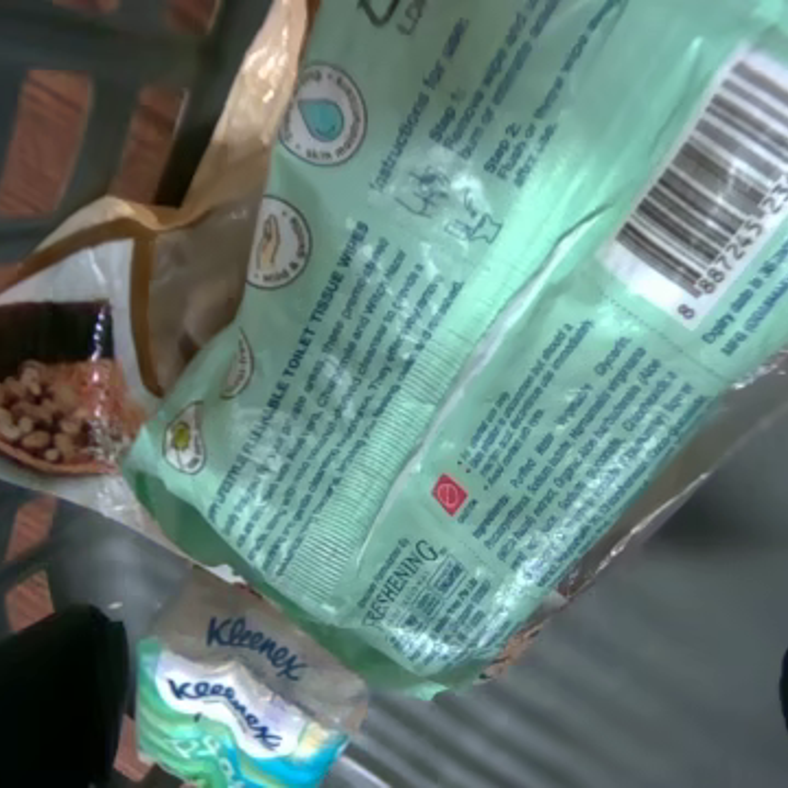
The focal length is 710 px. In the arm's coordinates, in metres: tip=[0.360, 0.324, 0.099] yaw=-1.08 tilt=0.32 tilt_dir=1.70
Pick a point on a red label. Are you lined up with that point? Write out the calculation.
Red label: at (449, 493)
Where the gripper would land: (473, 566)
Gap right in the image ≈ -0.003 m
Gap up in the image ≈ 0.013 m
Image right, in the arm's axes = (cos(yaw), sin(yaw)) = (cos(-1.08), sin(-1.08)) = (0.471, -0.882)
Image up, in the arm's axes = (-sin(yaw), cos(yaw)) = (0.882, 0.471)
Move = gap right × image right + gap up × image up = -0.003 × (0.471, -0.882) + 0.013 × (0.882, 0.471) = (0.010, 0.009) m
New position = tip + move = (0.360, 0.324) + (0.010, 0.009) = (0.370, 0.333) m
Length of the move = √(0.010² + 0.009²) = 0.013 m
Lined up (within 0.02 m)? 0.013 < 0.02, so yes
